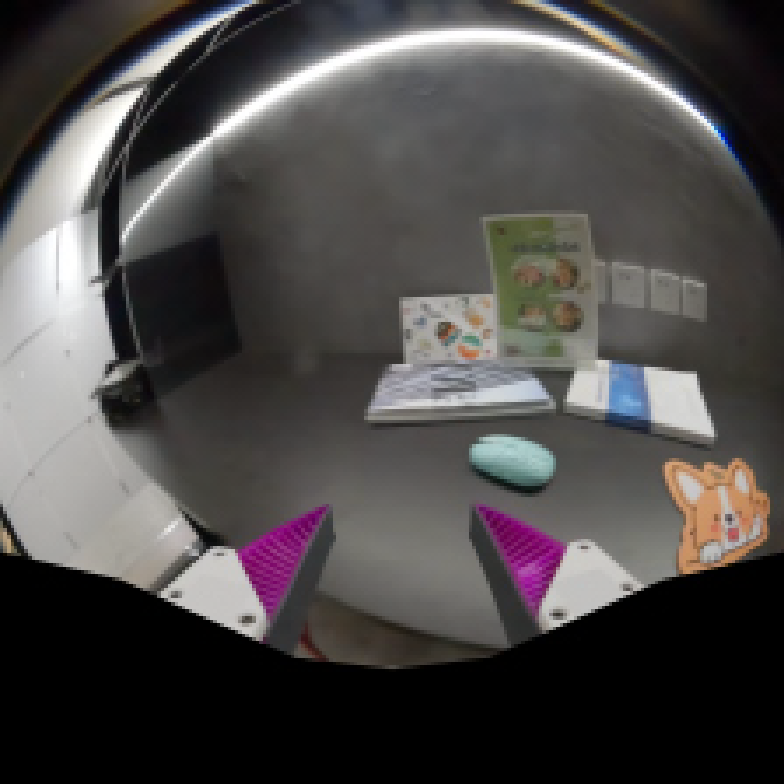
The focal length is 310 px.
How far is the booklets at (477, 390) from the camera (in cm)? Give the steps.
Real size ≈ 30.9 cm
Endpoints: (371, 395), (543, 388)
Size in the image = √((543 − 371)² + (395 − 388)²) = 172 px
Distance = focal length × real size ÷ size in the image = 310 × 30.9 ÷ 172 = 55.7 cm
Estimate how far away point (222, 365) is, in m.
0.931
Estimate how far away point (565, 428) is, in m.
0.404
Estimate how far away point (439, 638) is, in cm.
18.0
